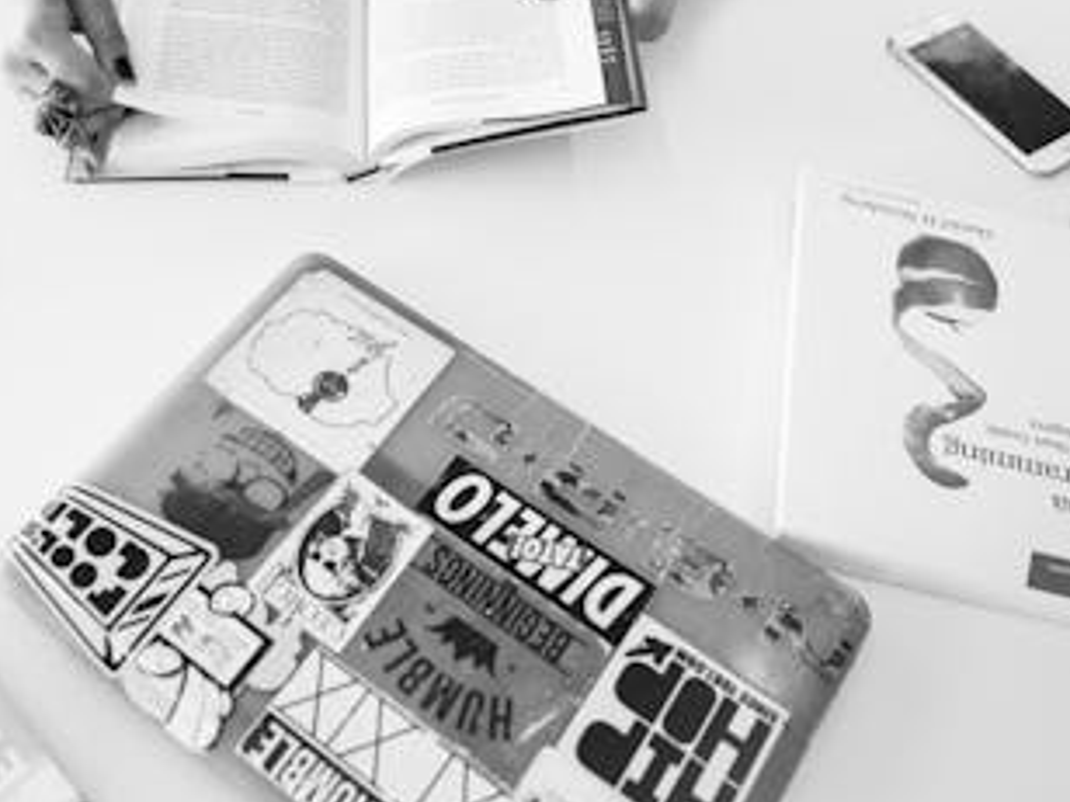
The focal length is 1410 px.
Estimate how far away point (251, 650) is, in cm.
59.1
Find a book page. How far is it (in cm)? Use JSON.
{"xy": [474, 5], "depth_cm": 78.4}
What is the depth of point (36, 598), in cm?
61.0
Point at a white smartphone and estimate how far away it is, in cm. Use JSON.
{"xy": [995, 95], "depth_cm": 79.4}
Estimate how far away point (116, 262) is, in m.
0.720
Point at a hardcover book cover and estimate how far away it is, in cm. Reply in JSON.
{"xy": [974, 411], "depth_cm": 66.1}
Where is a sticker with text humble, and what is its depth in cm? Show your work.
Location: (474, 657)
Opposite edges: (387, 595), (568, 720)
Size in pixels = √((568 − 387)² + (720 − 595)²) = 220 px
Physical size ≈ 9.2 cm
Depth = focal length × physical size ÷ size in pixels = 1410 × 9.2 ÷ 220 = 59.0 cm
